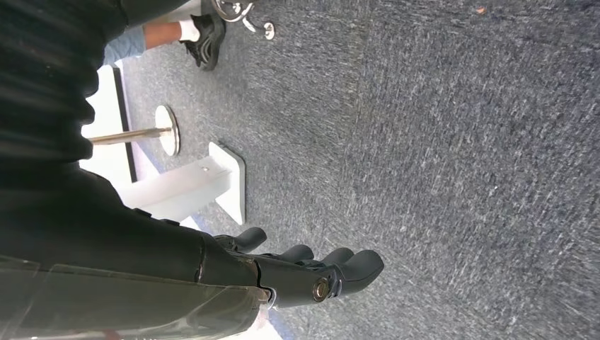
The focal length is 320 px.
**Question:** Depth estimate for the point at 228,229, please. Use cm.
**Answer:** The depth is 175.1 cm.

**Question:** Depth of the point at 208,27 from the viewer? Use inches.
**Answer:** The point at 208,27 sits about 51.7 in away.

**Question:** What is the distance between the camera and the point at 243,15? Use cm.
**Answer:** 115.2 cm from the camera.

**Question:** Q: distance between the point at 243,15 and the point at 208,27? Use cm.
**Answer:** About 23.9 cm.

